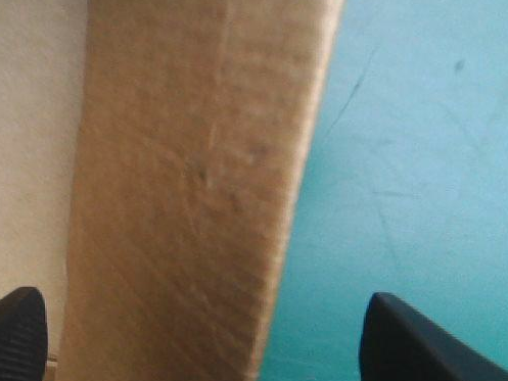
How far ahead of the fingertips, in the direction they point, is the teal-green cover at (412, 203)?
85 millimeters
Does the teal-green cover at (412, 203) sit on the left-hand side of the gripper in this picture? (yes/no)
no
